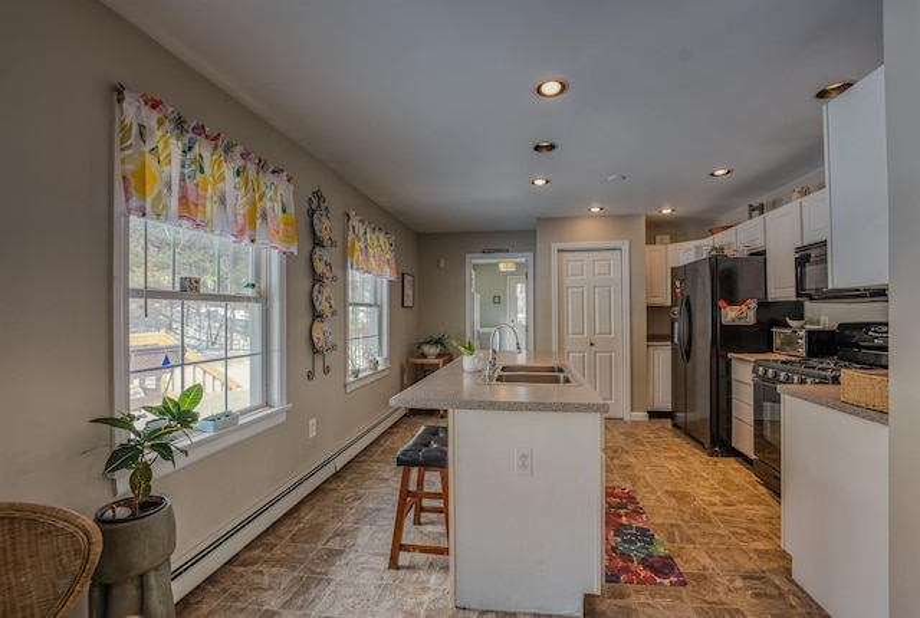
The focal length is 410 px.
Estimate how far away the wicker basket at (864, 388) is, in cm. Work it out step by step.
Edges: (839, 391), (888, 391)
True span ~ 17.6 cm
Span in the image = 888 - 839 = 49 px
Distance = focal length * true span / span in the image = 410 * 17.6 / 49 = 147.3 cm
